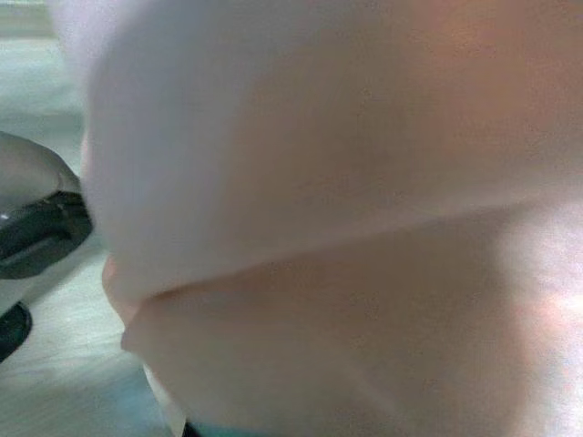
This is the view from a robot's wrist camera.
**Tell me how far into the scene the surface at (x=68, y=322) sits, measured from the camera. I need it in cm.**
44.5

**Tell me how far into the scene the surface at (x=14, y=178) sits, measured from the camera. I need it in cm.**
20.5

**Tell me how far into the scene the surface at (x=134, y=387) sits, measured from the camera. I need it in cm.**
43.6

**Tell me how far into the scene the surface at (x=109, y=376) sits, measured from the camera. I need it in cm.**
43.4

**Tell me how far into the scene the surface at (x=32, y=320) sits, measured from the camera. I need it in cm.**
43.6

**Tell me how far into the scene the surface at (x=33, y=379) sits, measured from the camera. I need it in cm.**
41.3

